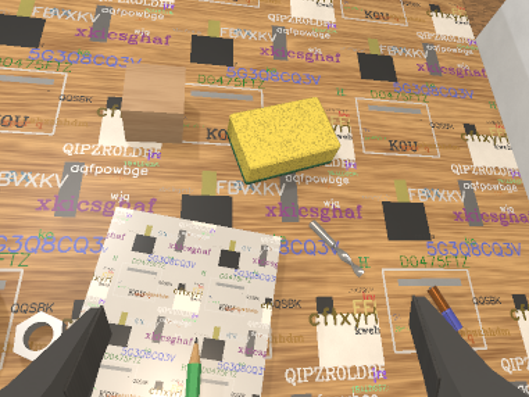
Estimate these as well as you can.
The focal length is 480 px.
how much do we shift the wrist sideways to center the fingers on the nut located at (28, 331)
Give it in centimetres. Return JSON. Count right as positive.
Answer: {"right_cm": -19.4}
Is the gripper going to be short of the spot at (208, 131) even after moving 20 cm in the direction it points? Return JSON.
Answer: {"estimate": true}
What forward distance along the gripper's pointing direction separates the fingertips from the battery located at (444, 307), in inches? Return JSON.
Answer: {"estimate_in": 9.5}
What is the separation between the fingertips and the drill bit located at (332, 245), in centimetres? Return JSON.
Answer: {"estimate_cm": 35.6}
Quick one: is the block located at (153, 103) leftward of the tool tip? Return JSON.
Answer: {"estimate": true}
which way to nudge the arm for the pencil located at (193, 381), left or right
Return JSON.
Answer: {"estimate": "left"}
